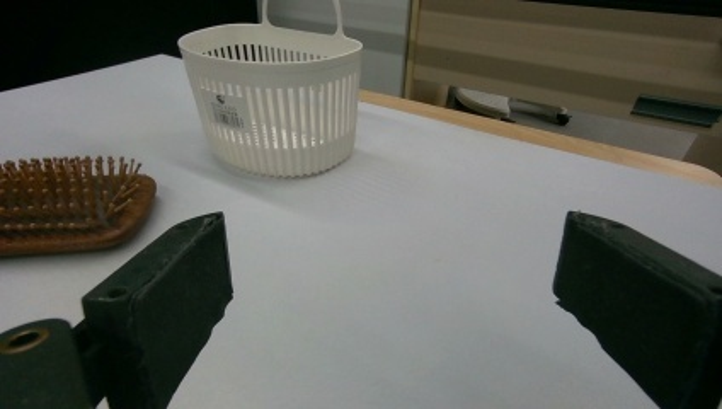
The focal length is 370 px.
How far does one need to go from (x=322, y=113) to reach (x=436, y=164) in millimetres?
123

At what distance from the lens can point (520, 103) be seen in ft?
6.321

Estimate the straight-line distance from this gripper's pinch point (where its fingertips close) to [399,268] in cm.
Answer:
13.5

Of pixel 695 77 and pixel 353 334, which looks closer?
pixel 353 334

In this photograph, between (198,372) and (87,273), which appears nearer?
(198,372)

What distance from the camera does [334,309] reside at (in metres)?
0.215

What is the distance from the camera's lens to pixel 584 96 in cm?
124.5

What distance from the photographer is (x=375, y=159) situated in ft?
1.178

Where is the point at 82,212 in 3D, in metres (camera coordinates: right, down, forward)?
(-0.181, 0.004, 0.240)

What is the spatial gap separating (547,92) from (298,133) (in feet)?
4.195

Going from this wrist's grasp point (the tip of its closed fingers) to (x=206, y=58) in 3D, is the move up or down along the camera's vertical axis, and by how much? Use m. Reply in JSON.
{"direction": "up", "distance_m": 0.117}

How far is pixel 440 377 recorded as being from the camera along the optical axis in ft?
0.598

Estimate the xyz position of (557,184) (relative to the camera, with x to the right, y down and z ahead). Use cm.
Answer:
(17.8, -1.8, 33.0)

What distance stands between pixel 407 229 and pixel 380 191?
52 millimetres

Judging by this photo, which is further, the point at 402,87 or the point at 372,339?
the point at 402,87

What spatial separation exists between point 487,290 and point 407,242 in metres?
0.062

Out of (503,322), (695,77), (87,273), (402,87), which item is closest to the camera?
(503,322)

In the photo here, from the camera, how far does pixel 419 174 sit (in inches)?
13.30

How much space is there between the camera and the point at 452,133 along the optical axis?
41.2cm

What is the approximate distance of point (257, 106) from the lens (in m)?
0.281

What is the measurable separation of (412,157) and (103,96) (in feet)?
1.344

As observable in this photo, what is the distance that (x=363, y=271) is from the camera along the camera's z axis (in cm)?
23.8

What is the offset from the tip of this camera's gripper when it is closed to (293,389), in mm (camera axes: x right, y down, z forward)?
(-40, 80, 63)

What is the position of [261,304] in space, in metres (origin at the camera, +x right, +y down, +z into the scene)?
(-0.057, 0.058, 0.215)

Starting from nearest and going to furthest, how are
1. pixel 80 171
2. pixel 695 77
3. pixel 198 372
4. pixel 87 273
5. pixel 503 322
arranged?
1. pixel 198 372
2. pixel 503 322
3. pixel 87 273
4. pixel 80 171
5. pixel 695 77

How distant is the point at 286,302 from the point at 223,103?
16.8cm

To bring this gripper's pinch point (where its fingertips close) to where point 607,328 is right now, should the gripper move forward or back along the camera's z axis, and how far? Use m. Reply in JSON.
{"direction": "back", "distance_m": 0.033}
